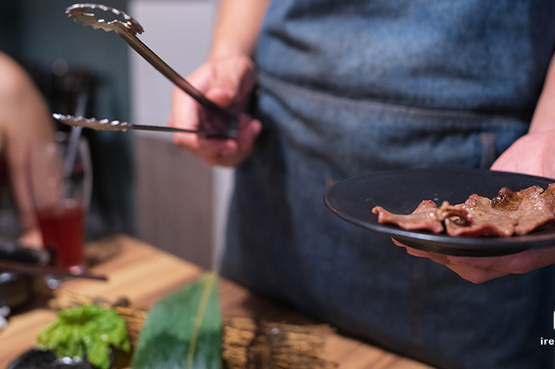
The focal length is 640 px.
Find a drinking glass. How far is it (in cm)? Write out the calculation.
Pixel: (61, 195)
Opposite edges: (58, 132), (65, 268)
Span in the image = √((65 − 58)² + (268 − 132)²) = 136 px
Actual span ≈ 16.9 cm
Depth = focal length × actual span / span in the image = 640 × 16.9 / 136 = 79.5 cm
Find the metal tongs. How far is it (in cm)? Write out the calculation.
Pixel: (129, 35)
Opposite edges: (75, 4), (237, 133)
Span in the image = √((237 − 75)² + (133 − 4)²) = 207 px
Actual span ≈ 14.6 cm
Depth = focal length × actual span / span in the image = 640 × 14.6 / 207 = 45.1 cm
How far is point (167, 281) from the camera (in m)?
0.756
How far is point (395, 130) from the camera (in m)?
0.673
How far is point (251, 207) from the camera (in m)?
0.821
